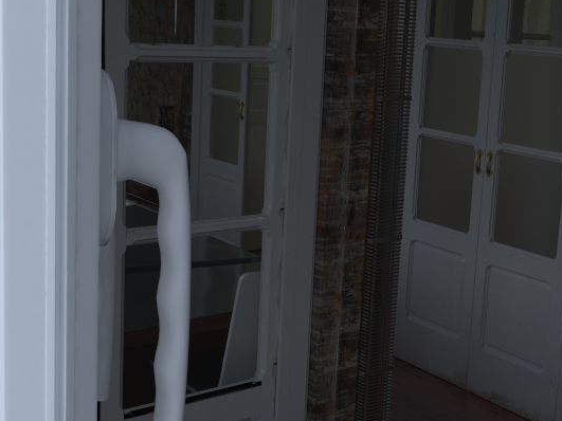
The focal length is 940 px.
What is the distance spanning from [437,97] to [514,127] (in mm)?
489

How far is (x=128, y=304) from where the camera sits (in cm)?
227

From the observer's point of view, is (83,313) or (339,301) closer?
(83,313)

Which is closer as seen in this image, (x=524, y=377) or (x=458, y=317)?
(x=524, y=377)

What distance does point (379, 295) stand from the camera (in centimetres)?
267

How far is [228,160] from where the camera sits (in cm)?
235

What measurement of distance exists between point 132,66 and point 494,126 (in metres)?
2.31

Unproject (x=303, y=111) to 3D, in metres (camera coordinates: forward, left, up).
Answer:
(2.42, -0.06, 0.26)

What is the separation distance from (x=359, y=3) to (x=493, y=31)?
1.75 meters

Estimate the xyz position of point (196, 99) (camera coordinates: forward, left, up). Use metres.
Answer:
(2.26, 0.20, 0.27)

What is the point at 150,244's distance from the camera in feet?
7.46

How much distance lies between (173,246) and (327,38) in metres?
2.02

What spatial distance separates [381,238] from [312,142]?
36 centimetres

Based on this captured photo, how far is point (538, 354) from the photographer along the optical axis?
13.1 feet

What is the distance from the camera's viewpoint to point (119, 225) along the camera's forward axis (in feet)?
7.21

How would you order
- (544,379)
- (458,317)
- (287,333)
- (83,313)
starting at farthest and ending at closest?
1. (458,317)
2. (544,379)
3. (287,333)
4. (83,313)

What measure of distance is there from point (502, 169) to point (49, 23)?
3.86 metres

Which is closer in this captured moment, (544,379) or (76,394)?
(76,394)

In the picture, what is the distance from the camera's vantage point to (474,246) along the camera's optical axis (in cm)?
424

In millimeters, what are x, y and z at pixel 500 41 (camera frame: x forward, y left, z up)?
(3999, -953, 734)

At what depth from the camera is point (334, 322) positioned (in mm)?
2618

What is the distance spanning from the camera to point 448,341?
4.43 metres

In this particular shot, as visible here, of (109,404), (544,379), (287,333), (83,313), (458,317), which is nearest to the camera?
(83,313)
